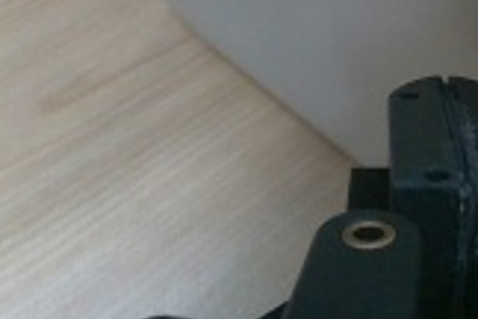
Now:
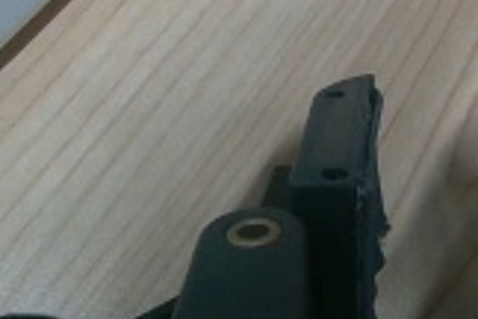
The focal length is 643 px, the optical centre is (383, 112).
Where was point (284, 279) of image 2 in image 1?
on the gripper
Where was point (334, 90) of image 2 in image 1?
on the gripper
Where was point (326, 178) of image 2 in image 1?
on the gripper
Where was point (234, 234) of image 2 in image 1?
on the gripper
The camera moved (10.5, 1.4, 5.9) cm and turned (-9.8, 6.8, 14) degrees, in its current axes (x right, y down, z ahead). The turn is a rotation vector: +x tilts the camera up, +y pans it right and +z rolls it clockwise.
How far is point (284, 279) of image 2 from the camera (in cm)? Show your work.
In image 1: it moves with the camera, so can't triangulate
Depth by eye: about 6.3 cm
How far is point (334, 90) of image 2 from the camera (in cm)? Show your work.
In image 1: it moves with the camera, so can't triangulate
Depth by eye: about 9.2 cm
